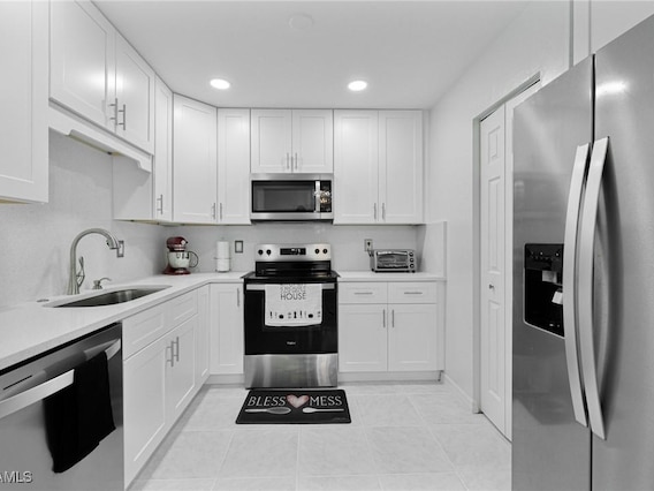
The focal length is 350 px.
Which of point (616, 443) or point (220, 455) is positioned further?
point (220, 455)

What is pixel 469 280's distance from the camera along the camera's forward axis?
8.30 feet

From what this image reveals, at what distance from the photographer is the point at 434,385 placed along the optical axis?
297cm

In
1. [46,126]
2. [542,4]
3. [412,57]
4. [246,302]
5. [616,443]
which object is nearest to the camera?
[616,443]

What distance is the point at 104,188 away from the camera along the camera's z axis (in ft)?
7.74

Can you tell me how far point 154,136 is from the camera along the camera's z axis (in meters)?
2.53

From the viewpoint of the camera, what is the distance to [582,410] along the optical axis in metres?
0.91

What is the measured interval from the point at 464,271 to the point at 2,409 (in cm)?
256

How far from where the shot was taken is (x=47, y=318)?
133 cm

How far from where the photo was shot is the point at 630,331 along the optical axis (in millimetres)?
786

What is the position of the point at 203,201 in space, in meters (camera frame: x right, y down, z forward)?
(-1.12, -0.40, 3.11)

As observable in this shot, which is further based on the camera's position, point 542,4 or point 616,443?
point 542,4

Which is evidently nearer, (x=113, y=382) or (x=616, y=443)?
(x=616, y=443)

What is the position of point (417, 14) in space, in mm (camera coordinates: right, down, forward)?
(493, -1262, 1901)

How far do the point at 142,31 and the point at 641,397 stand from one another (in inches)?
106

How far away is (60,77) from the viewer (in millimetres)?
1502

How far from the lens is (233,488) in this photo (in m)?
1.70

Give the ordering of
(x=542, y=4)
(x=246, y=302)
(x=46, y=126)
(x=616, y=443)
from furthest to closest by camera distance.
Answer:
(x=246, y=302)
(x=542, y=4)
(x=46, y=126)
(x=616, y=443)

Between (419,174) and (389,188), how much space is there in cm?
31

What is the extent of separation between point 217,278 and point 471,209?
2.08 meters

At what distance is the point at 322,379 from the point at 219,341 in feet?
3.04

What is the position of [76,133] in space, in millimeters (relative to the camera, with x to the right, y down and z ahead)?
(-1215, -544, 1656)

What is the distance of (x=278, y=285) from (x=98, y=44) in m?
1.92
